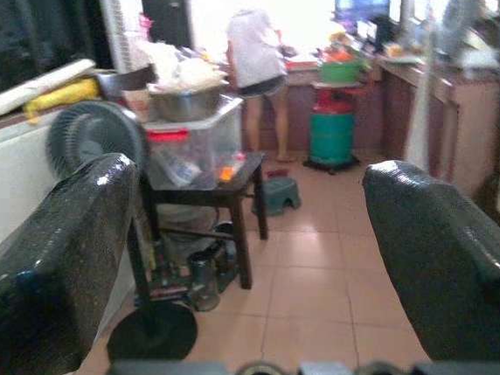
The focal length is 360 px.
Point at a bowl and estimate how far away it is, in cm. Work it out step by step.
Location: (185, 105)
Edges: (155, 108), (220, 100)
Span in the image = sqrt((220 - 155)^2 + (108 - 100)^2) = 65 px
Actual span ≈ 21.3 cm
Distance from the camera = focal length * actual span / span in the image = 360 * 21.3 / 65 = 118.0 cm
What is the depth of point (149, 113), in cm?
122.3
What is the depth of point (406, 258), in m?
0.080
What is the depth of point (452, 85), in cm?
113.1
